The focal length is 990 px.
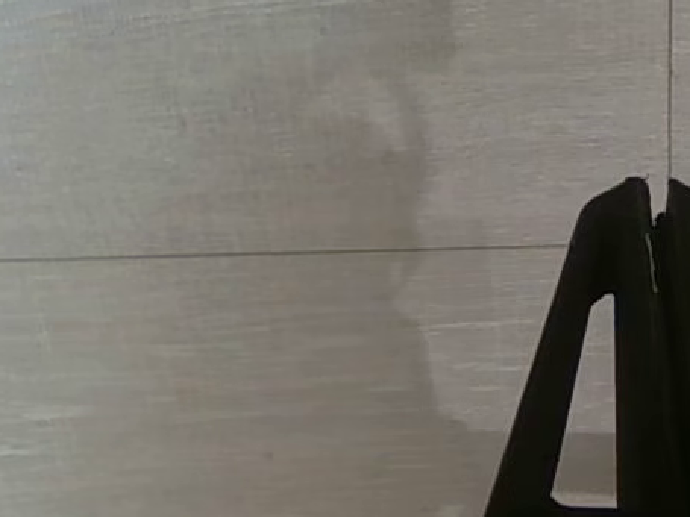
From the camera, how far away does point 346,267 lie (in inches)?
18.85

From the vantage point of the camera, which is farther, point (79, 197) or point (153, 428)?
point (153, 428)

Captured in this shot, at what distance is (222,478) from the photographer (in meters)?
0.546

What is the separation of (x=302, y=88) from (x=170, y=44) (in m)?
0.059

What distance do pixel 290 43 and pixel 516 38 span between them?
0.097 meters

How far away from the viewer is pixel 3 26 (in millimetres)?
467

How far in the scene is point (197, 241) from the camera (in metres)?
0.491

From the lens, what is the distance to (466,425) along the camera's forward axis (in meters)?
0.502

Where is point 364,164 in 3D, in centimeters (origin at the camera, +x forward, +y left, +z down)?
(45.6, -1.1, -4.3)

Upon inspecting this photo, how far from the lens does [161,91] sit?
463 mm

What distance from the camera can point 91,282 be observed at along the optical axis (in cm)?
51.3

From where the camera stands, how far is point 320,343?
49.9 cm

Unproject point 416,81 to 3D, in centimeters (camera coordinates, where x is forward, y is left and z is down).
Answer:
(43.4, -3.2, -7.8)

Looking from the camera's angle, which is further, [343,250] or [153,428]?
[153,428]

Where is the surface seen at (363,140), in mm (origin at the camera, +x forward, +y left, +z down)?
(451, -10, -53)

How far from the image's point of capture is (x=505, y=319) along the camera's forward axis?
47.2 centimetres

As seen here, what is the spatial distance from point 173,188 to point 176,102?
0.042 m

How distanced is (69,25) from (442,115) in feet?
0.539

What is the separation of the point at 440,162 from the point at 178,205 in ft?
0.410

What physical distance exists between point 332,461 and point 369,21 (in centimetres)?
22.9
